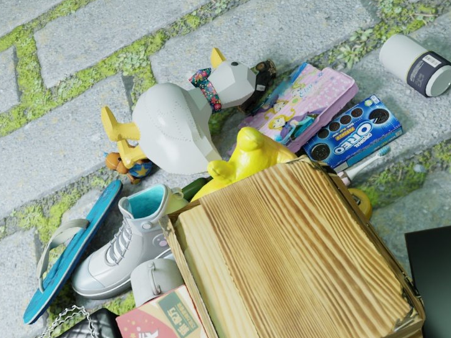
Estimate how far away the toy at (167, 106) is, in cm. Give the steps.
Opposite edges: (119, 157), (255, 84)
True size parallel to the image plane ≈ 25.9 cm
Size in pixels = √((255 − 119)² + (157 − 84)²) = 154 px
Focal length ≈ 570 px
Distance = focal length × true size / size in pixels = 570 × 25.9 / 154 = 95.9 cm
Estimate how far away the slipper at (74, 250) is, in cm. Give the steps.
Opposite edges: (113, 180), (25, 324)
True size parallel to the image plane ≈ 29.5 cm
Size in pixels = √((113 − 25)² + (324 − 180)²) = 169 px
Distance = focal length × true size / size in pixels = 570 × 29.5 / 169 = 99.5 cm
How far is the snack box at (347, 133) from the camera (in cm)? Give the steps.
Opposite edges: (313, 160), (390, 111)
True size parallel to the image plane ≈ 14.8 cm
Size in pixels = √((390 − 313)² + (160 − 111)²) = 91 px
Distance = focal length × true size / size in pixels = 570 × 14.8 / 91 = 92.7 cm
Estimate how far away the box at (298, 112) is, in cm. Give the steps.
Opposite edges: (238, 126), (357, 88)
True size parallel to the image plane ≈ 21.6 cm
Size in pixels = √((357 − 238)² + (126 − 88)²) = 125 px
Distance = focal length × true size / size in pixels = 570 × 21.6 / 125 = 98.5 cm
